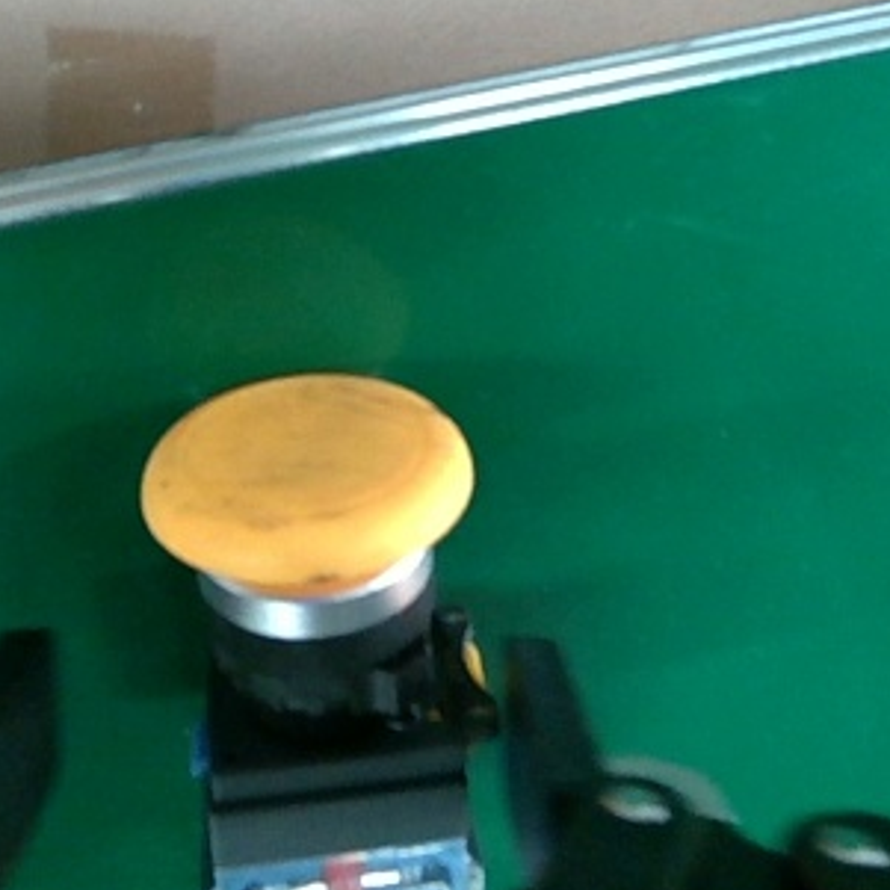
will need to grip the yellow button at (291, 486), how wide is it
4 cm.
